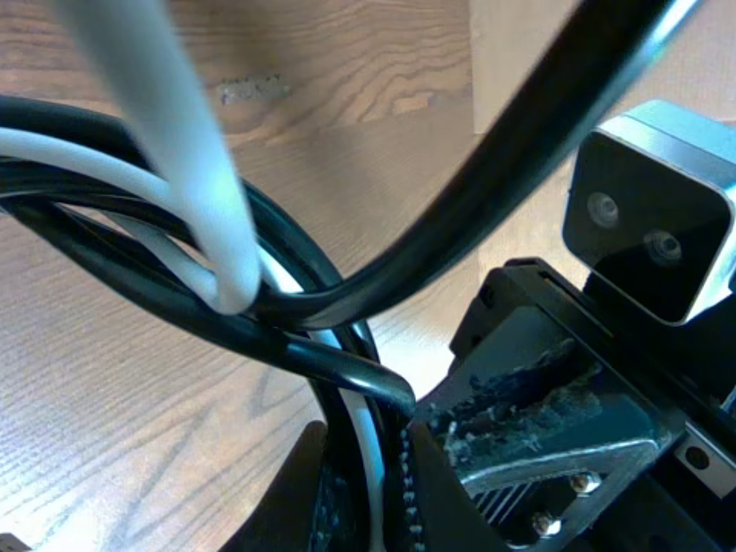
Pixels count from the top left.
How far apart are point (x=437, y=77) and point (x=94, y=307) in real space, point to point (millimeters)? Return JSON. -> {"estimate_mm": 550}
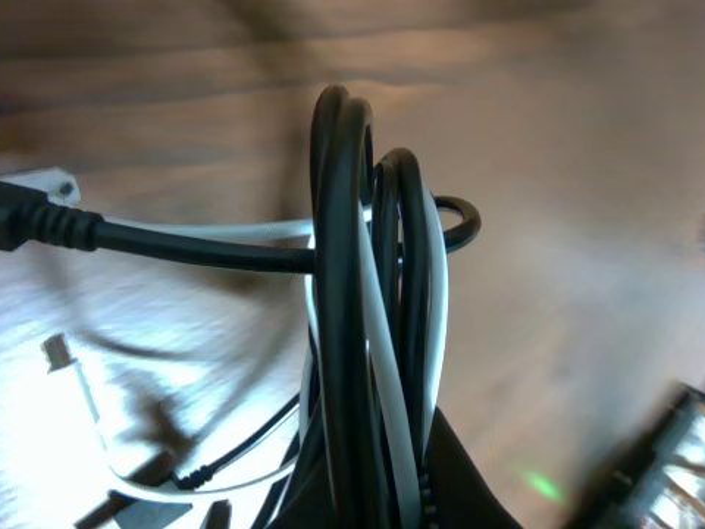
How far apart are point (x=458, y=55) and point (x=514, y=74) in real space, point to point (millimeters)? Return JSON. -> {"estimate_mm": 41}
